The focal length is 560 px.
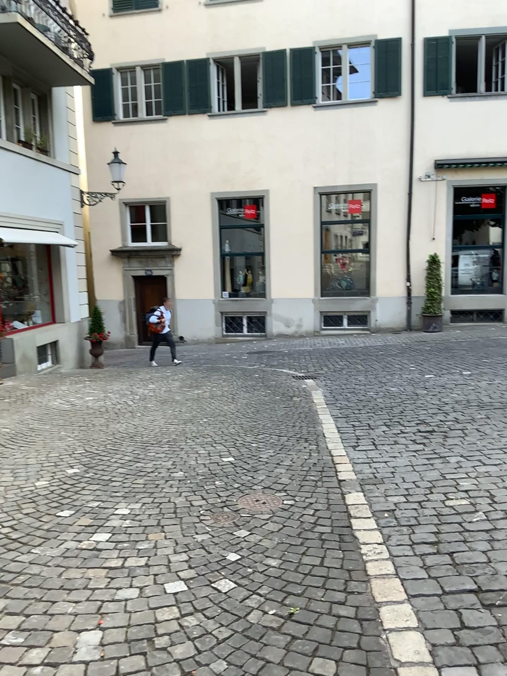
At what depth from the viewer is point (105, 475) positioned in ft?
14.2

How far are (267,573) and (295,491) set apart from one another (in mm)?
1155

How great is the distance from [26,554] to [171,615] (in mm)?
1076

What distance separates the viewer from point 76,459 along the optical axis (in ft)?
15.6

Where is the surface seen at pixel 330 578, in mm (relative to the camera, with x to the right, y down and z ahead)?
(367, 1177, 2729)

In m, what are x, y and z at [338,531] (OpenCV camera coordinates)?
(0.48, 1.13, 3.26)

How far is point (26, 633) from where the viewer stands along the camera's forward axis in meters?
2.31

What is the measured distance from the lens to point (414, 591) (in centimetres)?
256

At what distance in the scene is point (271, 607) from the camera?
2.48 metres

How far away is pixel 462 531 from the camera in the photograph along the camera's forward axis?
3160mm

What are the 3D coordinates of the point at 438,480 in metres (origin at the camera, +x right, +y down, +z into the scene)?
(1.30, 1.02, 3.96)

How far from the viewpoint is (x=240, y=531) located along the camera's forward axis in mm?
3281

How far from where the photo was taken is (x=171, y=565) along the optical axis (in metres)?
2.87

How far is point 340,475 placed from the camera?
4.20 m
